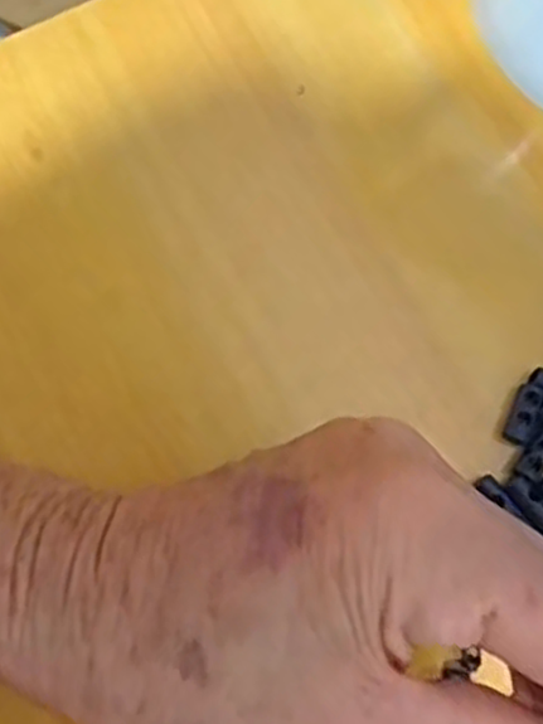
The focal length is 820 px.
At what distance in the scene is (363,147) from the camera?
0.922 feet

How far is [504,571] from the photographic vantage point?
15.3 cm

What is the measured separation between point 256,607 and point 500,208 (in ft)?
0.60

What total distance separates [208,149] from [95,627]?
0.17 metres

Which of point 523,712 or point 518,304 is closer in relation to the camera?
point 523,712

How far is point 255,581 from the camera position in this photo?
157 millimetres

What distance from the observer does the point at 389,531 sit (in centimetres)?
15.3

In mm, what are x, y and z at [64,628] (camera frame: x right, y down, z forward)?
(-40, 51, 161)

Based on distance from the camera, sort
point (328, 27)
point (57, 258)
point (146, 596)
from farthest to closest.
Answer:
1. point (328, 27)
2. point (57, 258)
3. point (146, 596)

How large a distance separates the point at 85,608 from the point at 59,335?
0.11 metres

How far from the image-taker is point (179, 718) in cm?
15.6

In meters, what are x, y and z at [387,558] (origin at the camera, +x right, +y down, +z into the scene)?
(0.020, 0.034, 0.152)

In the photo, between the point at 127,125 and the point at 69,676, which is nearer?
the point at 69,676

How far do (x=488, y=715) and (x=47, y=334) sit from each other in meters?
0.16

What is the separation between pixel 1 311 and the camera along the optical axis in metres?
0.25

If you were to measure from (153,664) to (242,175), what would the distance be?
166 mm

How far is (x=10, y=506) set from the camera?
0.574 feet

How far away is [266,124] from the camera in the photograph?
275 mm

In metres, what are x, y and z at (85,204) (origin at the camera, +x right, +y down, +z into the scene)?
(-0.061, -0.052, 0.263)

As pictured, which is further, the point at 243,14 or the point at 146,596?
the point at 243,14

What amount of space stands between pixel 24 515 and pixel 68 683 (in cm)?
3.4

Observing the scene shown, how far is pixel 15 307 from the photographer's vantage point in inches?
9.99

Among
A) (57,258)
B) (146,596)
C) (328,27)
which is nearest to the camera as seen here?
(146,596)
